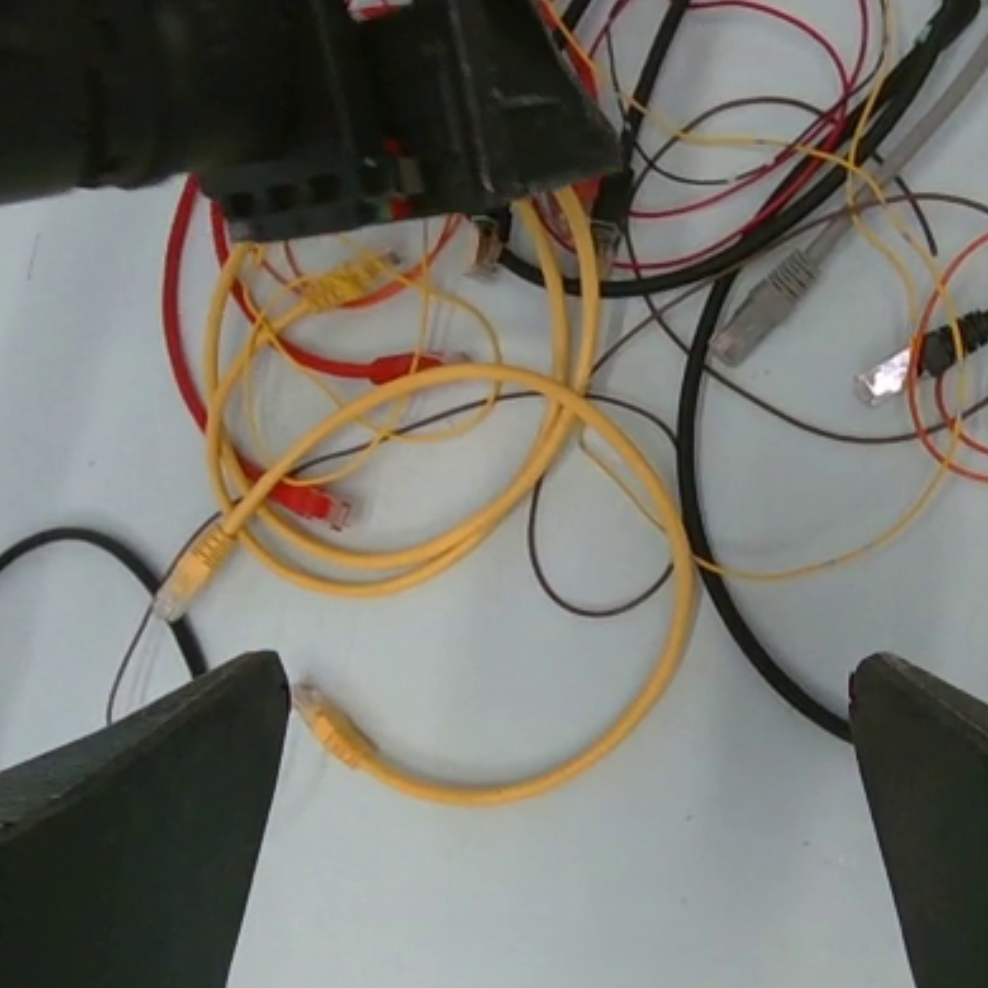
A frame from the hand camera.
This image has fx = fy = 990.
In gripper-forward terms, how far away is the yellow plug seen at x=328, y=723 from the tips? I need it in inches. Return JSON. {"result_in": 4.2}
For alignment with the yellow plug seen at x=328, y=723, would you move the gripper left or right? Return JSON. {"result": "left"}
